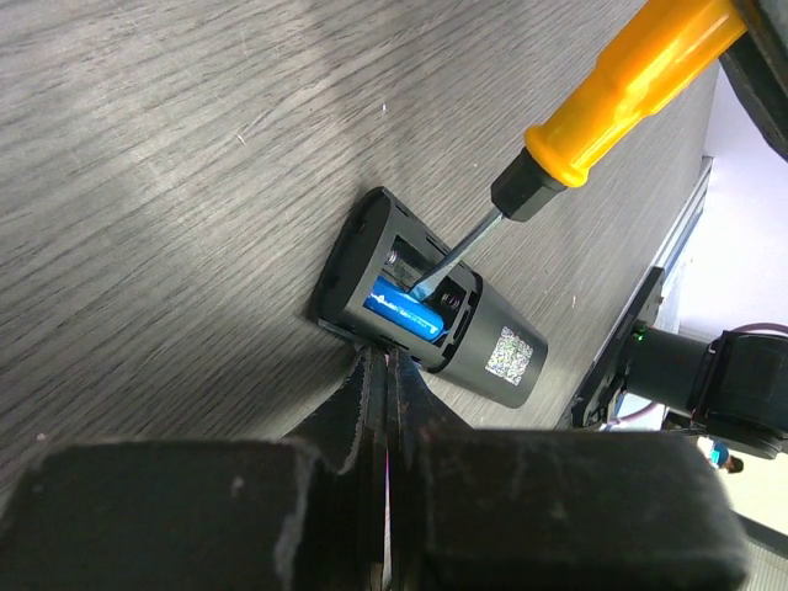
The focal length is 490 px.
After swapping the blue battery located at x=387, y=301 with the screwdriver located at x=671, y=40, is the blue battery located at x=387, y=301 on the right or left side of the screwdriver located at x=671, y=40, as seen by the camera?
right
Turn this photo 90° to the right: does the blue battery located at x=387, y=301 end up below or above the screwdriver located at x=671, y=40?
above
